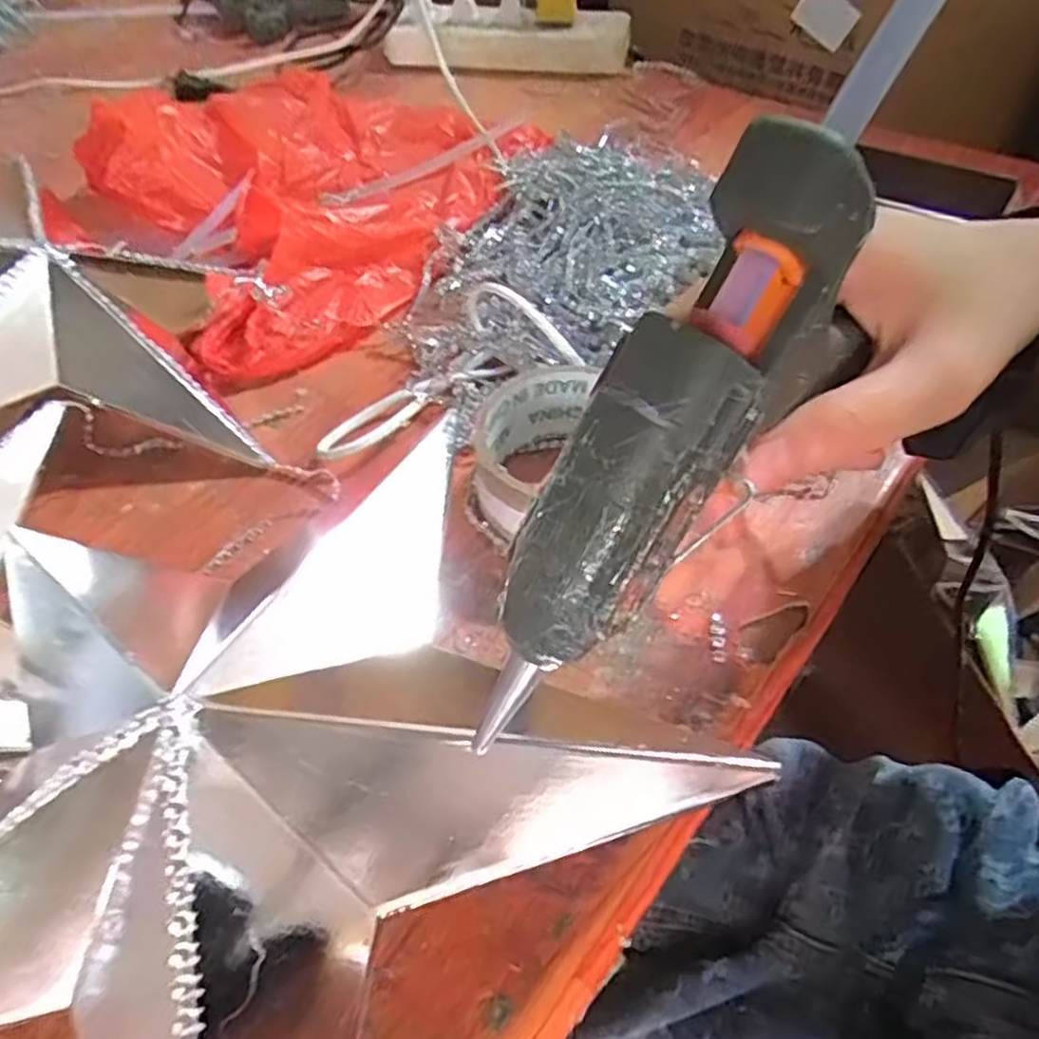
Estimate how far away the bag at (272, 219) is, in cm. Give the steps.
Edge pixels: (83, 177), (500, 177)
Real size ≈ 28.7 cm
Apparent size = 500 − 83 = 417 px
Focal length ≈ 760 px
Distance from the camera = focal length × real size / apparent size = 760 × 28.7 / 417 = 52.3 cm
